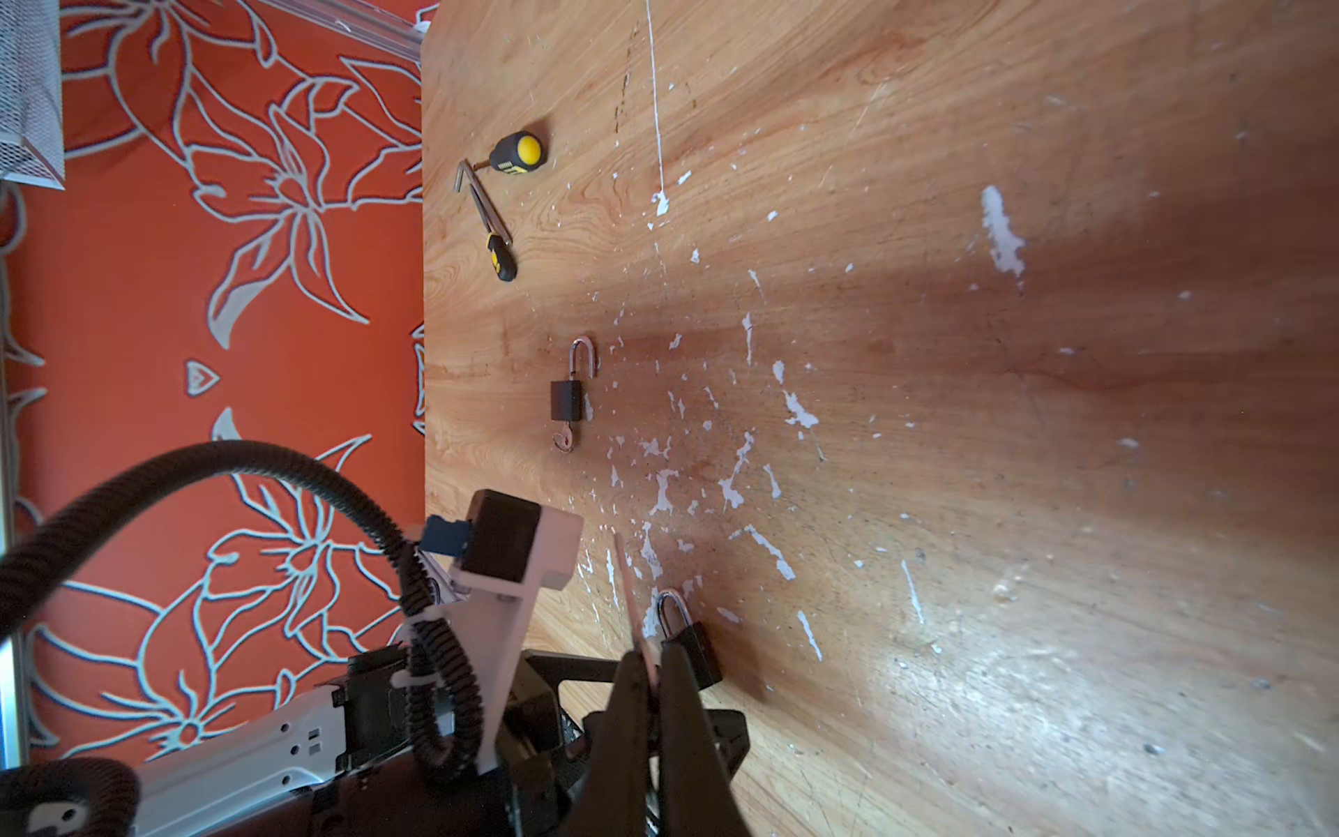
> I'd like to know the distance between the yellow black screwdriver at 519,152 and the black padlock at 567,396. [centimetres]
18.7
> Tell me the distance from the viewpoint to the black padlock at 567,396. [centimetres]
34.6
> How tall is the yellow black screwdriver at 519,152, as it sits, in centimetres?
2.7
